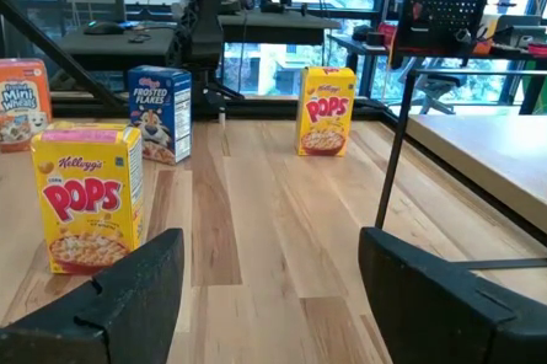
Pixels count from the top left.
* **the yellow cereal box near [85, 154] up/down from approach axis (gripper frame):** down: 3.4 cm
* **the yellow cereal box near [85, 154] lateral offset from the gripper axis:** left: 12.5 cm
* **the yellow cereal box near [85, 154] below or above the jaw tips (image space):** above
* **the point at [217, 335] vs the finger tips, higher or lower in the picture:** lower
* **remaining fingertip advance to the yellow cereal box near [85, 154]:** 18.7 cm
